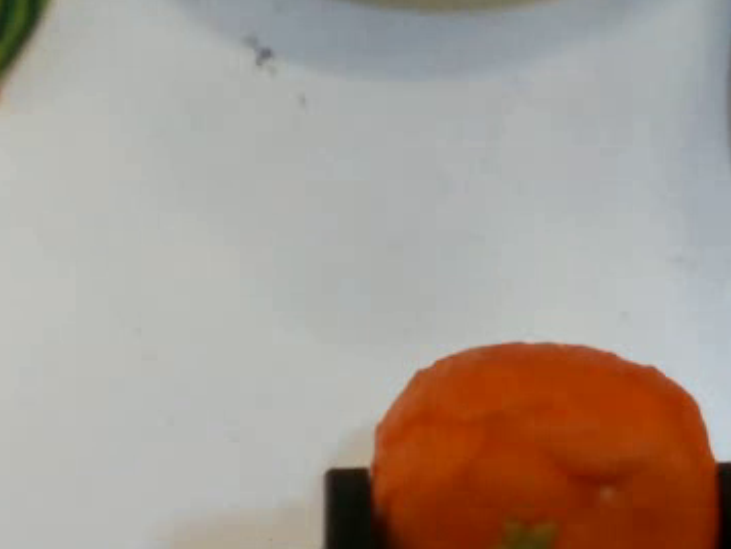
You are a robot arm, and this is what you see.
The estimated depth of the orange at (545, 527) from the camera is 0.155 m.
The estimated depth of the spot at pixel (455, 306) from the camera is 0.335 m.
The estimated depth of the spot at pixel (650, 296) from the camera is 0.327 m.
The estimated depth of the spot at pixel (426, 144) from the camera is 0.343 m.
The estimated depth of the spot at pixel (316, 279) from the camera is 0.342 m.
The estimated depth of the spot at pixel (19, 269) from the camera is 0.358 m.
